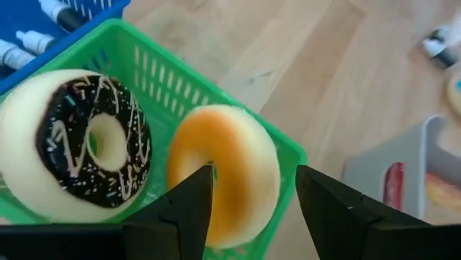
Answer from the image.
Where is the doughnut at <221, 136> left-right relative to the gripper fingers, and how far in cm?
1.6 centimeters left
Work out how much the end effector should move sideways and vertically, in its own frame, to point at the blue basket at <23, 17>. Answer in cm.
17.5 centimeters left, 7.8 centimeters up
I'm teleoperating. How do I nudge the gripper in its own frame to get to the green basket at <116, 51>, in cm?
8.8 centimeters left, 5.3 centimeters up, 6.7 centimeters forward
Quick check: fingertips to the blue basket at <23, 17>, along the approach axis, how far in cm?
10.5 centimeters
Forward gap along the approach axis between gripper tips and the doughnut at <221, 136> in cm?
1.2 centimeters
